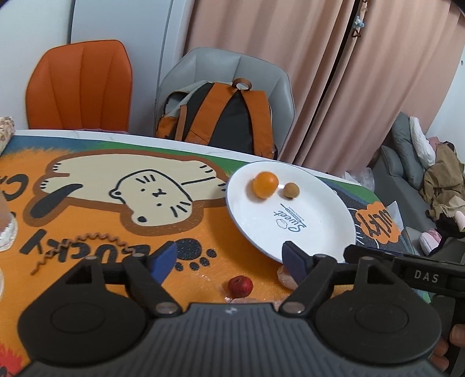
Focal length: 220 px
Input: which is deeper the backpack or the small round brown fruit at (239,286)
(A) the backpack
(B) the small round brown fruit
Output: A
Input: What's the grasp width for the tangerine at (265,184)?
(A) 6 cm
(B) 2 cm
(C) 4 cm
(D) 9 cm
Output: C
Input: Could you estimate how far the tangerine at (265,184) is from the camera?
(A) 32 cm
(B) 61 cm
(C) 118 cm
Output: A
